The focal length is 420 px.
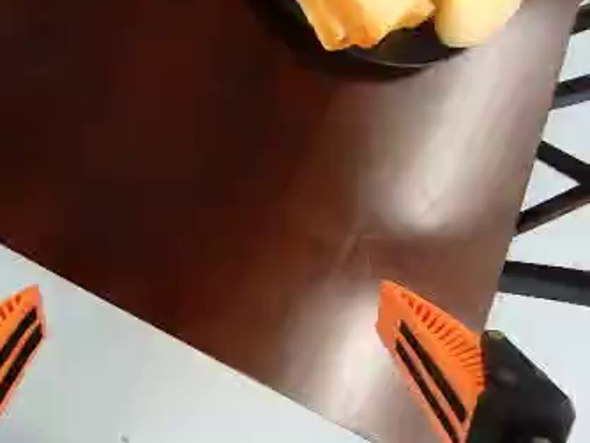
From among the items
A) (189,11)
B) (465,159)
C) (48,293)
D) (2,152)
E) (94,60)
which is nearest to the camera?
(2,152)

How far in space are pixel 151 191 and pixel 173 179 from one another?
0.017 m

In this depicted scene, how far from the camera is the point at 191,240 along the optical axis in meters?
0.258

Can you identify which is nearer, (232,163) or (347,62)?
(232,163)

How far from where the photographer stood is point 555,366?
59.07 inches

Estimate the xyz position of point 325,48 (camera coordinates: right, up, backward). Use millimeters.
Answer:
(21, 121, -297)

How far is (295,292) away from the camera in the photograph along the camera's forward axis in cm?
28.9

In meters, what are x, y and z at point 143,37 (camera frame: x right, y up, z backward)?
(-0.097, 0.120, -0.255)

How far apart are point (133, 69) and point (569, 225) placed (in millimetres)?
1691

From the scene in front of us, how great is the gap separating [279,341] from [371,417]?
8.5 cm

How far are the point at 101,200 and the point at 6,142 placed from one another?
62 mm

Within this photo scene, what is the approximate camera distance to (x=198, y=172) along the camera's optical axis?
0.868 ft

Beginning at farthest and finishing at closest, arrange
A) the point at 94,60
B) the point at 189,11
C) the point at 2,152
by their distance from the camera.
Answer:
the point at 189,11 > the point at 94,60 > the point at 2,152

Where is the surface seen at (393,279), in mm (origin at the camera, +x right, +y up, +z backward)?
(68, -42, -328)

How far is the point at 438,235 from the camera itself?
353 millimetres

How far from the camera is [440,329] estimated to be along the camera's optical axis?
0.157m

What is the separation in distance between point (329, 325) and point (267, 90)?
6.58 inches

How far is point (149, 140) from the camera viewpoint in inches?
9.86

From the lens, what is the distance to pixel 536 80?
0.430m

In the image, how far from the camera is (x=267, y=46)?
299 millimetres

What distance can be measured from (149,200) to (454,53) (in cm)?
27.2

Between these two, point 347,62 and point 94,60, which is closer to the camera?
point 94,60

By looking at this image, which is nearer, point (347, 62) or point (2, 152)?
point (2, 152)
